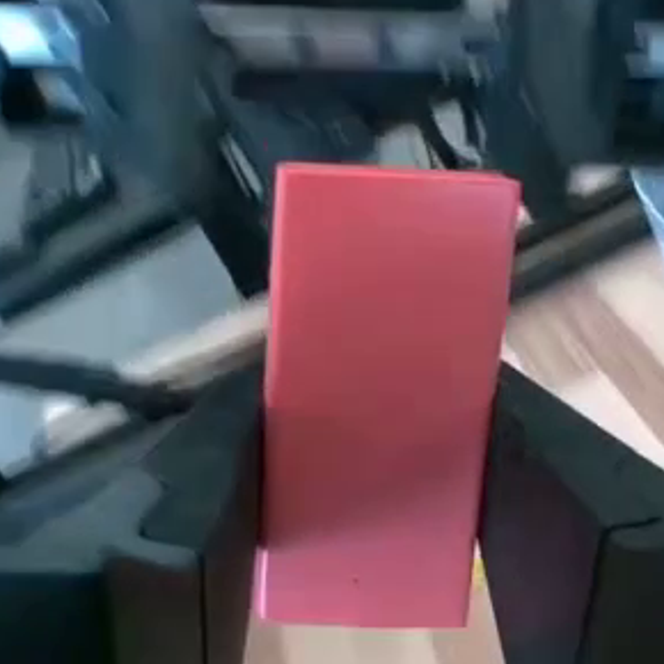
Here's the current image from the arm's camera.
1. How wide should I open the fingers to get around the red bar block at x=392, y=236?
a) 0.014m
b) 0.027m
c) 0.052m
b
2. Checking: how far is the red bar block at x=392, y=236 from my camera right now?
a) 0.089m
b) 0.043m
a
